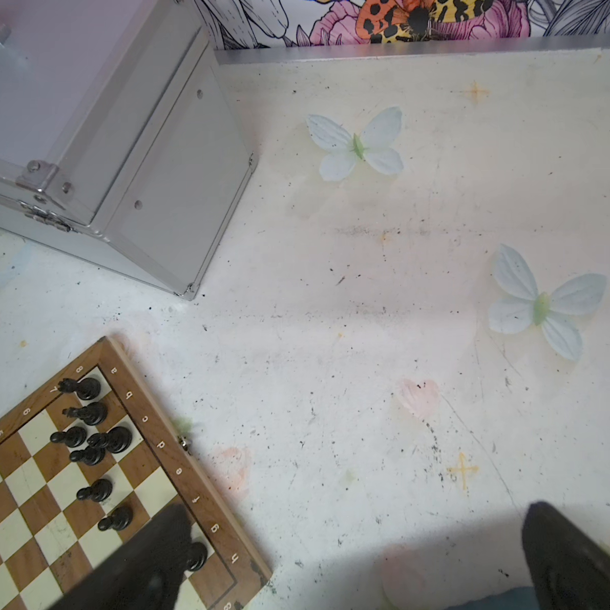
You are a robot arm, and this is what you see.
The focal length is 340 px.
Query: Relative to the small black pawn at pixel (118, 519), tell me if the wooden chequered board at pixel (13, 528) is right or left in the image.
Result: left
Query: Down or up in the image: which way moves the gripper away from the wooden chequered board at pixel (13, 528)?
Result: up
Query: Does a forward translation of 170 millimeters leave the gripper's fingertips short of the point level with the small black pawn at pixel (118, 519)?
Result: no
